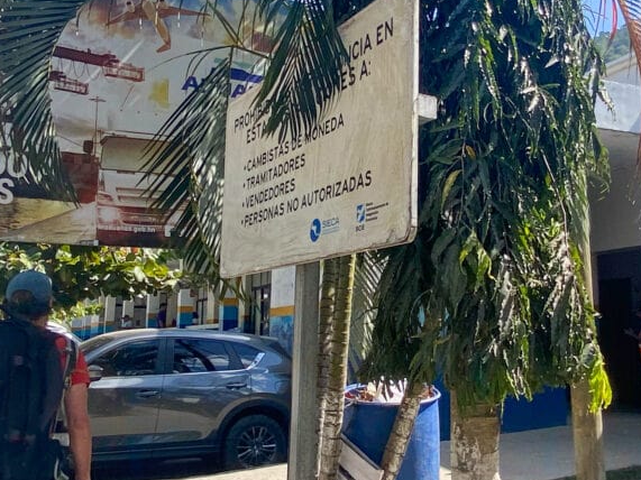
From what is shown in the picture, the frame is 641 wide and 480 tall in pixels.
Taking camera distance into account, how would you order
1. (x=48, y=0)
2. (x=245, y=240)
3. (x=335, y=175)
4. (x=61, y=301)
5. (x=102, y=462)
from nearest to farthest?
(x=335, y=175) → (x=245, y=240) → (x=48, y=0) → (x=102, y=462) → (x=61, y=301)

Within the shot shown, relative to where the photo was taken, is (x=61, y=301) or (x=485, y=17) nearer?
(x=485, y=17)

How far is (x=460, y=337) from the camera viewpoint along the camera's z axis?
2.93m

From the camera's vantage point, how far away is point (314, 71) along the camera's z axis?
2.87 metres

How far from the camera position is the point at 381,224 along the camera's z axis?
2333 millimetres

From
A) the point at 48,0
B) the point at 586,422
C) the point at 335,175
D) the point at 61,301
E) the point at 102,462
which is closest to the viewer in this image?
the point at 335,175

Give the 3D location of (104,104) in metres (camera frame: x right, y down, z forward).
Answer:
(-1.83, -1.14, 6.92)

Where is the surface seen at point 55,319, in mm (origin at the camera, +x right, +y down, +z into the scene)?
(-5253, 1574, 16004)

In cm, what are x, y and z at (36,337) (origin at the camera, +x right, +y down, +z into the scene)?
(-118, 40, 334)

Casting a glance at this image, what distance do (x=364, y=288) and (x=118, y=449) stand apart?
4101 mm

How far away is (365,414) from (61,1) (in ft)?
9.13

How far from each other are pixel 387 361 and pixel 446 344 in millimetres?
544

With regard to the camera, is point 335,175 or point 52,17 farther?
point 52,17

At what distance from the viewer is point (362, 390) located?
17.1ft

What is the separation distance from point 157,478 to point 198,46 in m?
4.55

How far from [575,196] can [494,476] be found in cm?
122

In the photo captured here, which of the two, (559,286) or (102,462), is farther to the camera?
(102,462)

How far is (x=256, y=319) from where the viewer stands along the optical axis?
13823 mm

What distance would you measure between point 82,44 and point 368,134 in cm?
499

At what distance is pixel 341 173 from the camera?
103 inches

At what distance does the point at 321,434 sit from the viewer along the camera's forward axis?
4.68 metres

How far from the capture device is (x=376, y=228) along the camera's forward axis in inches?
92.6

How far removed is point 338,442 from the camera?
468cm
